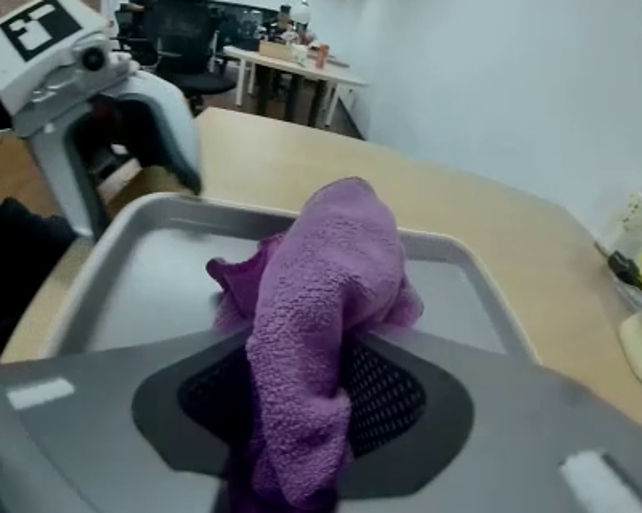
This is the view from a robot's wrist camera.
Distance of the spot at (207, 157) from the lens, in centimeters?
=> 23.0 centimeters, roughly.
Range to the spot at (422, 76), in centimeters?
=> Looks like 138.9 centimeters.
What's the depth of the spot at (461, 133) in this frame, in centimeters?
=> Maybe 108.4 centimeters.
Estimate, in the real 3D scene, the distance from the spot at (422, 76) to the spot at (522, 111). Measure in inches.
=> 39.7 inches or so.
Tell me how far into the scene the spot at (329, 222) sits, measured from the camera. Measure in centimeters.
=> Close to 11.1 centimeters.
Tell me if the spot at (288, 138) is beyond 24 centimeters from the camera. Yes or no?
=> yes
